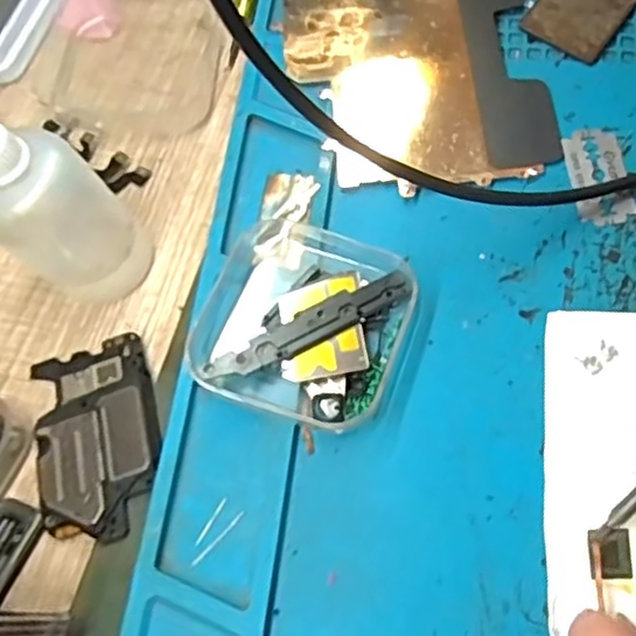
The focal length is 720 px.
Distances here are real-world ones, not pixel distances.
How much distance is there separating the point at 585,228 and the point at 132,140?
0.181 meters

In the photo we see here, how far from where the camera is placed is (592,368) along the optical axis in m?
0.227

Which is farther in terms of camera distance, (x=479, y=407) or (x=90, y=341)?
(x=90, y=341)

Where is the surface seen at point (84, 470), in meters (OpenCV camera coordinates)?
(-0.069, 0.047, 0.255)

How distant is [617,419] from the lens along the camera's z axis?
221 millimetres

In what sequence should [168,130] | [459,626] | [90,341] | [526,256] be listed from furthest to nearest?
1. [168,130]
2. [90,341]
3. [526,256]
4. [459,626]

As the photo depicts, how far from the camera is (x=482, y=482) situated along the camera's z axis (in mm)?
226

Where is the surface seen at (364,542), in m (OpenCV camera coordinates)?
(0.016, 0.068, 0.228)

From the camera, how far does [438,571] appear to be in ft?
0.724

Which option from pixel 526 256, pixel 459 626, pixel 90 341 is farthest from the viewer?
pixel 90 341

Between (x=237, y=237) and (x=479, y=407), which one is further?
(x=237, y=237)

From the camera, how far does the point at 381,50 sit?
0.943 ft

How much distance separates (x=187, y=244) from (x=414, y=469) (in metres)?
0.122

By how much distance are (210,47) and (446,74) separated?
10.3cm

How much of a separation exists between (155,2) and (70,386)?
6.74 inches

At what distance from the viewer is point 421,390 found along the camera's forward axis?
0.241 m

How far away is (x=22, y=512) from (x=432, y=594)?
0.130 metres

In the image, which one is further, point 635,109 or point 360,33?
point 360,33

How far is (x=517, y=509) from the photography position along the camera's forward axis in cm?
22.1

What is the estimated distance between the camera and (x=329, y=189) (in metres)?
0.271

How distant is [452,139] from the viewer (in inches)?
10.62

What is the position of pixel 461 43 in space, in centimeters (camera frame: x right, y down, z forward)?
(5.9, -11.3, 28.2)

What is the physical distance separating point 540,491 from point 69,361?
0.166m
